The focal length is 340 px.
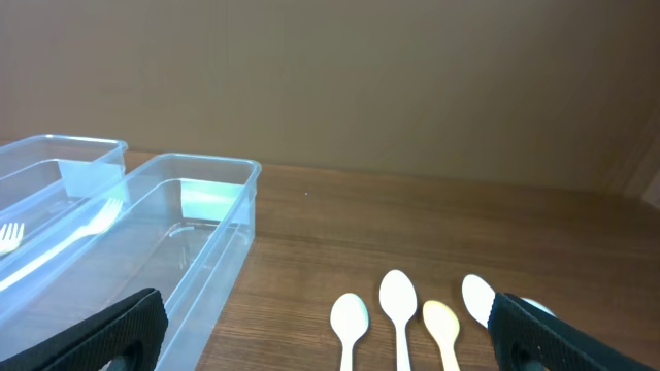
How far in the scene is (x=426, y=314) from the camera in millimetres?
323

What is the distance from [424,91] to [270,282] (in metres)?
0.397

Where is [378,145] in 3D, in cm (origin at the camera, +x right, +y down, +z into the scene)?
(9.5, -7.0, 61.0)

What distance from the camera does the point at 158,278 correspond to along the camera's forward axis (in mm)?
350

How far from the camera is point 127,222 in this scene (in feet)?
1.201

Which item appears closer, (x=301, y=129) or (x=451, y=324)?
(x=451, y=324)

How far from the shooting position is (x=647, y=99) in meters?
0.534

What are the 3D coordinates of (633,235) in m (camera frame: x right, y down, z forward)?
(0.454, 0.076, 0.491)

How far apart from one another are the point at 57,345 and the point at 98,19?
25.78 inches

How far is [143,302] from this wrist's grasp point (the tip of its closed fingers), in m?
0.048

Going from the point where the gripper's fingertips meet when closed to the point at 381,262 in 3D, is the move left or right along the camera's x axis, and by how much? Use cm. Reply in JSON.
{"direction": "right", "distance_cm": 6.5}

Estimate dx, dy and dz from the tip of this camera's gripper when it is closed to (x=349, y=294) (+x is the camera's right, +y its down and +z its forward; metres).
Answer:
(0.023, 0.078, 0.248)

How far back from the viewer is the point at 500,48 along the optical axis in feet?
1.693

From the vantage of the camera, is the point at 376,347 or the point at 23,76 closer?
the point at 376,347

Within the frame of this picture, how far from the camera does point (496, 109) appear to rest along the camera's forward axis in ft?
1.843

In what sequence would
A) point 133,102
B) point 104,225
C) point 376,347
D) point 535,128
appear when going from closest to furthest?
point 376,347, point 104,225, point 535,128, point 133,102

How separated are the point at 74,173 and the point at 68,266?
0.638 feet

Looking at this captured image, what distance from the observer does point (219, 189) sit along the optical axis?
0.414 m

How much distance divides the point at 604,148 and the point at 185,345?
700mm

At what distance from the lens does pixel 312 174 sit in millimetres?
607

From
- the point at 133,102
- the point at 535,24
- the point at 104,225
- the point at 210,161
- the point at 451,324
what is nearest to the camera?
the point at 451,324

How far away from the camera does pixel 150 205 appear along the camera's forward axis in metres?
0.393

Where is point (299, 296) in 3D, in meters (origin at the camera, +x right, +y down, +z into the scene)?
(-0.028, 0.115, 0.343)

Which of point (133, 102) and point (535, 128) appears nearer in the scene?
point (535, 128)

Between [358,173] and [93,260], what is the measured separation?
0.421 metres

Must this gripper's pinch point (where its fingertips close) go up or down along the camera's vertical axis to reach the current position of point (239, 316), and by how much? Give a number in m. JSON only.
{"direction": "down", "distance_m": 0.090}

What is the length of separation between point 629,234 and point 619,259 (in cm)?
9.0
